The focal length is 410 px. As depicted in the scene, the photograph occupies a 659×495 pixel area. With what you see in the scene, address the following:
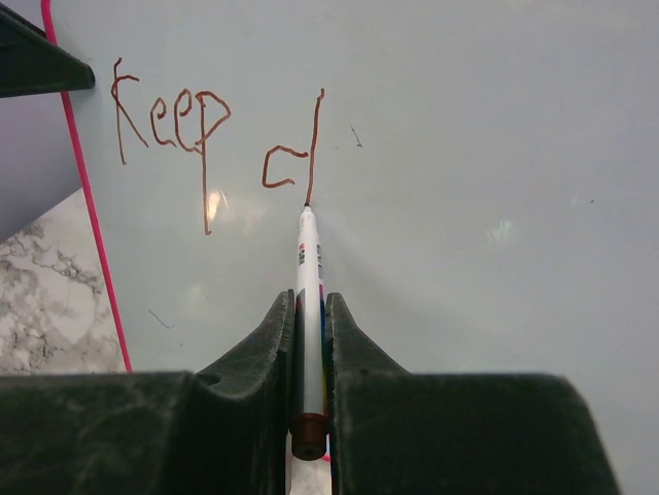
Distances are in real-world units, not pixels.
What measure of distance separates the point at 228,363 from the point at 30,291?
487 millimetres

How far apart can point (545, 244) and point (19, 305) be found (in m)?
0.518

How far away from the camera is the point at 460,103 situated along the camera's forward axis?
0.166 m

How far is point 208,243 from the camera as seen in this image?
0.245 meters

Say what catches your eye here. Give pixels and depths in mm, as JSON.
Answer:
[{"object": "white marker", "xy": [309, 278], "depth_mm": 151}]

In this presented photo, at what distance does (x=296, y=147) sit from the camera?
0.201 meters

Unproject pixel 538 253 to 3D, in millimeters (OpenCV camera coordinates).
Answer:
(96, 1, 188)

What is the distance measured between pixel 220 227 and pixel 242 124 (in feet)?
0.207

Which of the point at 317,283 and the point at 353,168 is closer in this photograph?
the point at 317,283

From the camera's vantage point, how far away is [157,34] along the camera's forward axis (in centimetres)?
20.0

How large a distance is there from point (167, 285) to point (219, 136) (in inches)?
4.49

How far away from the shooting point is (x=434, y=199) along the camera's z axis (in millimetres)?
191

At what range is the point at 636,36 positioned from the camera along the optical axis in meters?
0.138

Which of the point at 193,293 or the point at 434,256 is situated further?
the point at 193,293

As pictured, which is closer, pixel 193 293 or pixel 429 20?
pixel 429 20

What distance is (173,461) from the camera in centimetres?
3.7

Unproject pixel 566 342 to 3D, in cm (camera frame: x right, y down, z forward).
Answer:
(11.9, 4.7, 20.3)

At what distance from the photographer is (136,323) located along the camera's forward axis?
29.8cm
